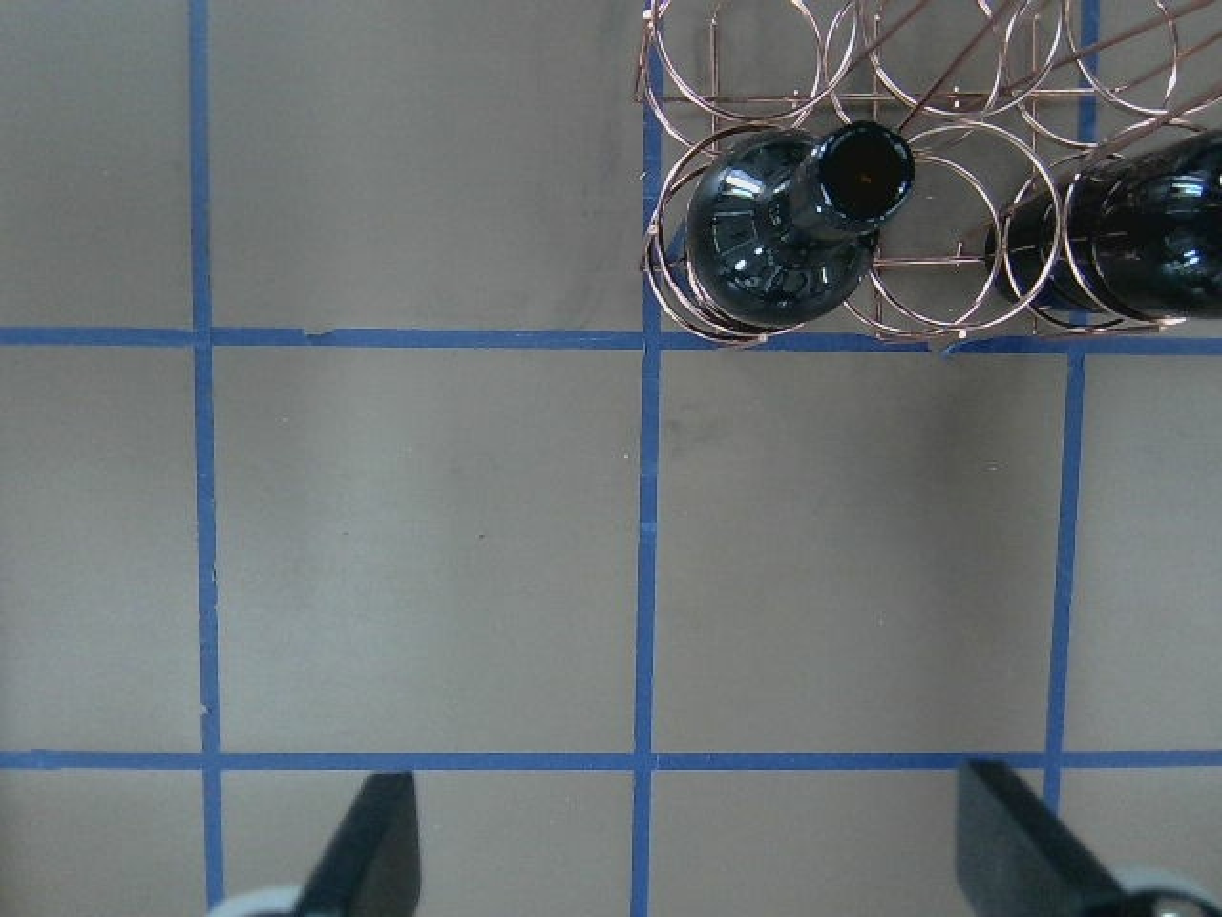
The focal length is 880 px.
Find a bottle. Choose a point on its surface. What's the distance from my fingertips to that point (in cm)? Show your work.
Where the fingertips would meet: pixel (682, 785), depth ≈ 16.0 cm
Bottle: pixel (808, 256), depth ≈ 30.3 cm
Ahead = object depth − fingertip depth = 30.3 − 16.0 = 14.3 cm
Right of the fingertips ≈ 5.3 cm
Down from the fingertips ≈ -12.7 cm
Total distance = √(ahead² + right² + down²) = √(14.3² + 5.3² + (-12.7)²) = 19.8 cm
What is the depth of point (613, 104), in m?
0.474
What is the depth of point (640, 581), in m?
0.496
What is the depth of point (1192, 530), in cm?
50.1
